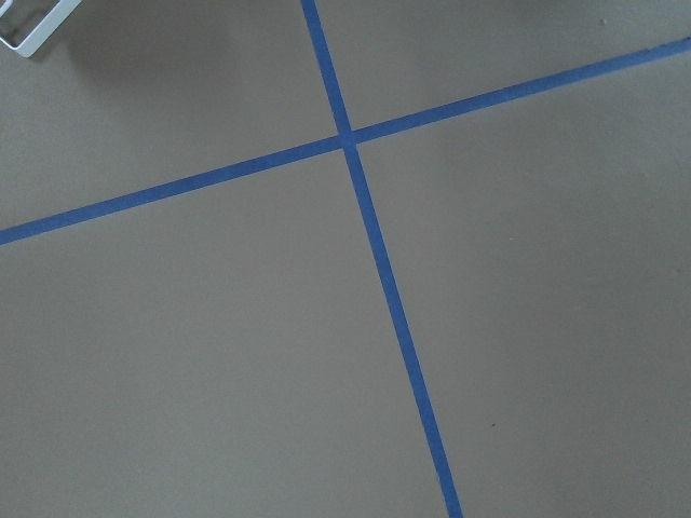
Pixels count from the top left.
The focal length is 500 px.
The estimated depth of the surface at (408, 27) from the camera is 15 in.
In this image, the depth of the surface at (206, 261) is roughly 15 in.
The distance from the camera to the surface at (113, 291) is 15 in.
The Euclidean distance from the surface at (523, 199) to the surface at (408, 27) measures 6 in.
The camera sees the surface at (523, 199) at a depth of 15 in.
